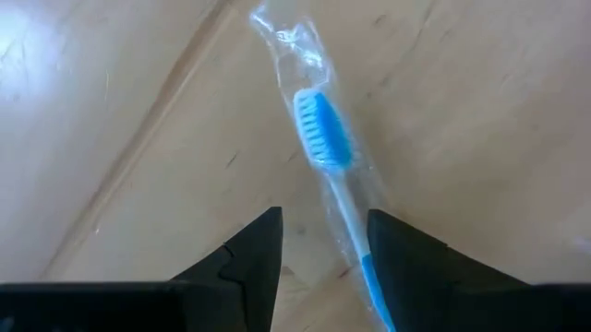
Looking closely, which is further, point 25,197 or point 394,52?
point 25,197

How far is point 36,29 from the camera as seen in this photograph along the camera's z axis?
13.4 cm

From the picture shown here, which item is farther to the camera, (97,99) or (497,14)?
(97,99)

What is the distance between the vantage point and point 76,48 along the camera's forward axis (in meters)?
0.133

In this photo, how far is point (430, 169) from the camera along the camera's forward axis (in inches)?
4.55

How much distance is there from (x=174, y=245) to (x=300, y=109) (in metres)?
0.086

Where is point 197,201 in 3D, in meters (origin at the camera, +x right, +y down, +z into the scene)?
(-0.045, 0.014, 0.134)

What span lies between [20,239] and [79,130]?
70mm

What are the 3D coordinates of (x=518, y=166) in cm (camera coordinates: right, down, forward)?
(8.2, -0.1, 11.0)

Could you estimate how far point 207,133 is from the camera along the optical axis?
128mm

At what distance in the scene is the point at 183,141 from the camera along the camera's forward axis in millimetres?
131

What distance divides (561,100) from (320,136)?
0.284 ft

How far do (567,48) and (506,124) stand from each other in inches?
1.22

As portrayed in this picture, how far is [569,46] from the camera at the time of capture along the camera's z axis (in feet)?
0.337

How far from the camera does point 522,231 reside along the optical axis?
0.113 meters

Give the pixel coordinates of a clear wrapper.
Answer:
(322, 138)

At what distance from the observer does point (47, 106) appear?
0.139 m
